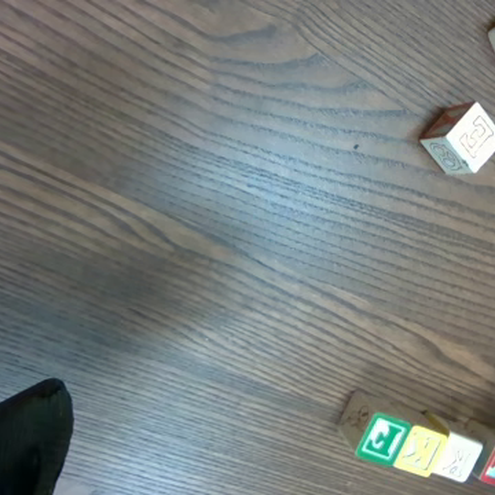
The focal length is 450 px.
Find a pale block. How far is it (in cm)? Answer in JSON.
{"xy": [464, 138], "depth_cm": 25.8}
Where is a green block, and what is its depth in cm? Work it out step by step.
Location: (381, 444)
Endpoints: (373, 461), (393, 419)
Size in the image = √((393 − 373)² + (461 − 419)²) = 47 px
Real size ≈ 2.9 cm
Distance = focal length × real size / size in the image = 450 × 2.9 / 47 = 27.8 cm
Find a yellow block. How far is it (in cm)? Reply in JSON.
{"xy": [424, 444], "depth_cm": 28.1}
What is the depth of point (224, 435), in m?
0.27
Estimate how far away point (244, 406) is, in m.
0.28
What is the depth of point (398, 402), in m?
0.31
